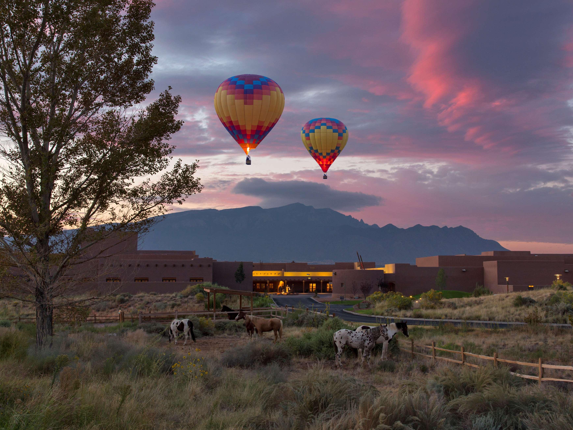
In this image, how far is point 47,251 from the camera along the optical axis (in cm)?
1444

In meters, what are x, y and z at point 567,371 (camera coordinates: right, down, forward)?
(10.97, 6.11, 16.57)

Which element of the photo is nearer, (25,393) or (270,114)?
(25,393)

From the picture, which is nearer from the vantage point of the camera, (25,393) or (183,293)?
(25,393)

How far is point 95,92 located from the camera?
16.3m

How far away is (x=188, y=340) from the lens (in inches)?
964

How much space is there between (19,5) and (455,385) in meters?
17.4

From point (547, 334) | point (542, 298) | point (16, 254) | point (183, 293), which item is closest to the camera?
point (16, 254)

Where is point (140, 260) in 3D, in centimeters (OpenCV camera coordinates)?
(-2436, 760, 7077)

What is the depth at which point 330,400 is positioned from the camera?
868cm

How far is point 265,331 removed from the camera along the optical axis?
1022 inches

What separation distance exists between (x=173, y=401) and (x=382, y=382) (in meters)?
7.68

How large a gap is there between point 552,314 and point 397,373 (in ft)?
72.0

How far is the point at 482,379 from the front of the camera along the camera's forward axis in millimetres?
10958

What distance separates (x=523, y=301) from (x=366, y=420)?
38.5m

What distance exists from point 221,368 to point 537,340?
19.4 meters

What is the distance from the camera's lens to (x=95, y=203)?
50.4ft

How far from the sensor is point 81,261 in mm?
16177

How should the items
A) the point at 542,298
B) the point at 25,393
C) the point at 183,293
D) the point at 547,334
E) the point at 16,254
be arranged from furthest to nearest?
the point at 183,293
the point at 542,298
the point at 547,334
the point at 16,254
the point at 25,393

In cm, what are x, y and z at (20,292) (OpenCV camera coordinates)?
(-912, 266, 1456)

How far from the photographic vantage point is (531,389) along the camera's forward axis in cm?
1067

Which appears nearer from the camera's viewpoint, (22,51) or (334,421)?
(334,421)

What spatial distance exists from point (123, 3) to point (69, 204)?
8158mm
